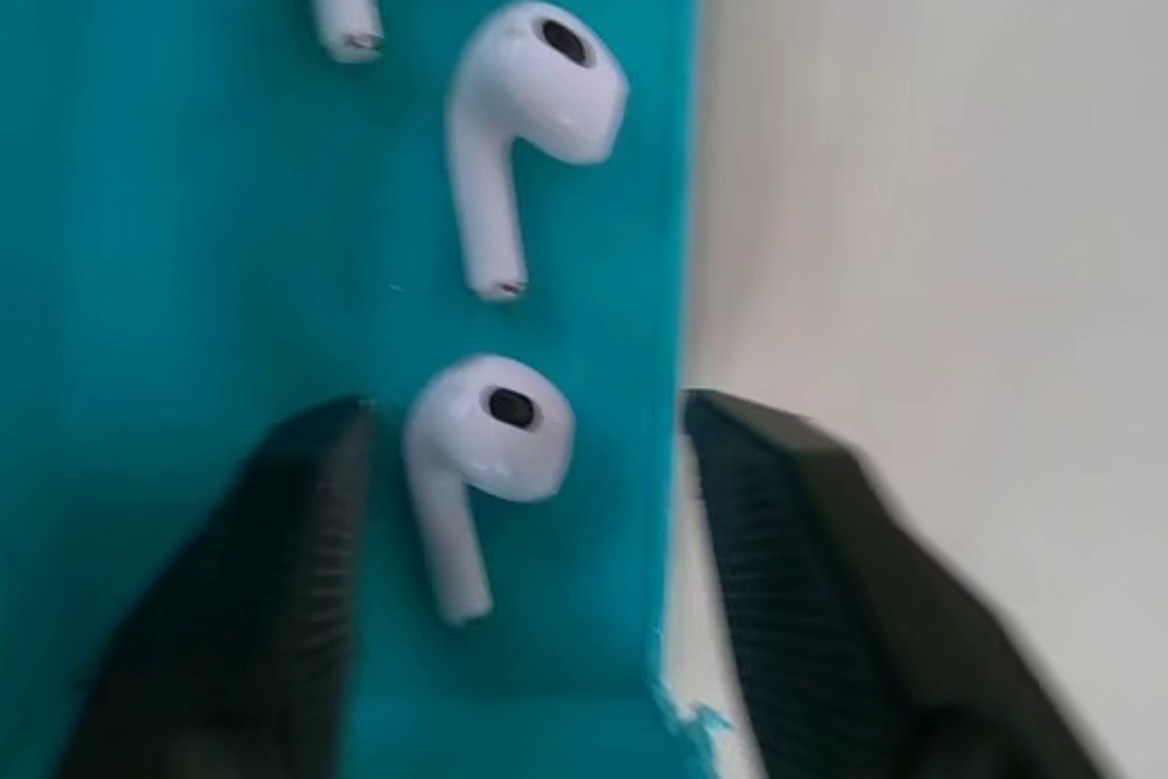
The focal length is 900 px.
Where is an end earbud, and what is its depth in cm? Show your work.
Location: (477, 441)
Endpoints: (427, 549), (531, 369)
Size in the image = sqrt((531 - 427)^2 + (549 - 369)^2) = 208 px
Actual size: about 2.5 cm
Distance = focal length * actual size / size in the image = 900 * 2.5 / 208 = 10.8 cm
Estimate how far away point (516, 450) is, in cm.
10.4
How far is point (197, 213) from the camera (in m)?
0.103
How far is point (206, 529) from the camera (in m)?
0.071
